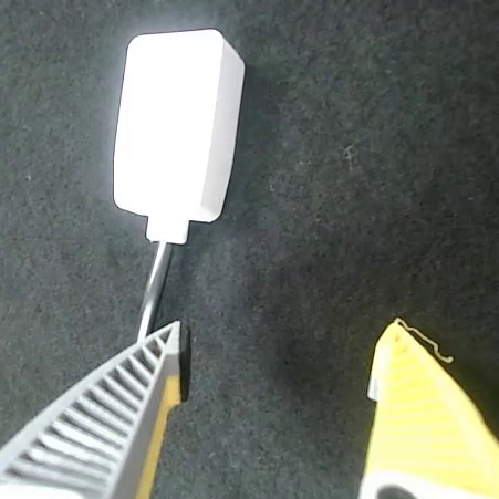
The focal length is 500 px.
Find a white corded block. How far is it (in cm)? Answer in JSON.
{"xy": [182, 87], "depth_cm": 13.6}
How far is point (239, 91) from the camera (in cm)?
14.7
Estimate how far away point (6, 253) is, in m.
0.180
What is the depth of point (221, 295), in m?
0.148
